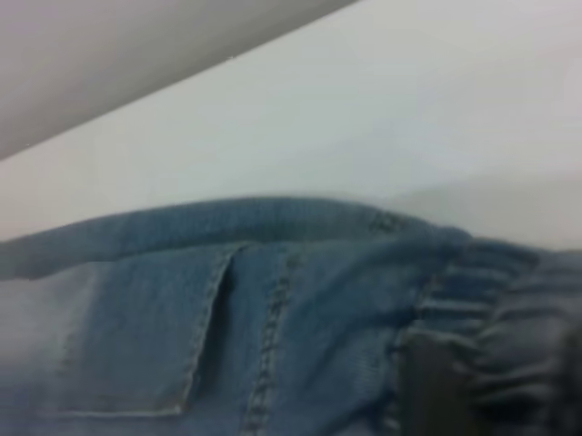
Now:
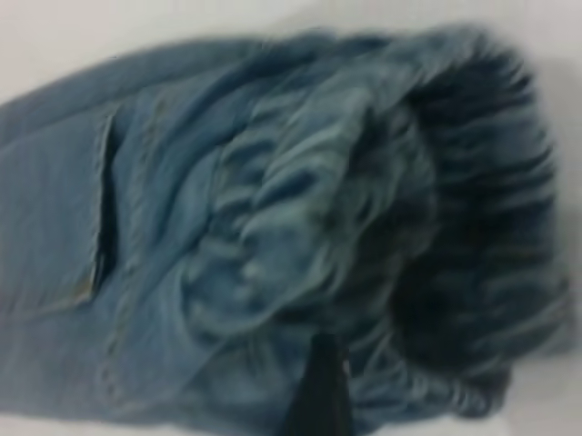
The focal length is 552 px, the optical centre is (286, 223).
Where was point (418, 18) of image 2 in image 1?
[529, 221]
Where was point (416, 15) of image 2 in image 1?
[527, 218]
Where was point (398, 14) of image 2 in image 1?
[510, 214]
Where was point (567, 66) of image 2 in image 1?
out of view
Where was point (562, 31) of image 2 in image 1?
out of view
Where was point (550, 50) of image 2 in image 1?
out of view
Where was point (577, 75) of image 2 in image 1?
out of view
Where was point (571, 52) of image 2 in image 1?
out of view
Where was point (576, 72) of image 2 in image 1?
out of view
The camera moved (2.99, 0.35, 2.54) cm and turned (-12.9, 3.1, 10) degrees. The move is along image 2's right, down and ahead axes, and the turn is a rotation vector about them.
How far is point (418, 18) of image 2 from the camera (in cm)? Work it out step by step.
In image 1: (529, 221)
Lens distortion: small
With the camera's turn undone = (529, 221) rotated by (12.9, -3.1, -10) degrees = (487, 56)
Disparity in x = 487 - 418 = 69 px
Pixels from centre = 487 - 286 = 201 px
Depth = (focal length * move right - pixels from centre * move ahead) / disparity = (552 * 2.99 - 201 * 2.54) / 69 = (1650.48 - 510.54) / 69 = 1139.94 / 69 = 16.5 cm
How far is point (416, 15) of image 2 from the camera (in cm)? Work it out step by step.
In image 1: (527, 218)
Lens distortion: small
With the camera's turn undone = (527, 218) rotated by (12.9, -3.1, -10) degrees = (485, 53)
Disparity in x = 485 - 416 = 69 px
Pixels from centre = 485 - 286 = 199 px
Depth = (focal length * move right - pixels from centre * move ahead) / disparity = (552 * 2.99 - 199 * 2.54) / 69 = (1650.48 - 505.46) / 69 = 1145.02 / 69 = 16.6 cm
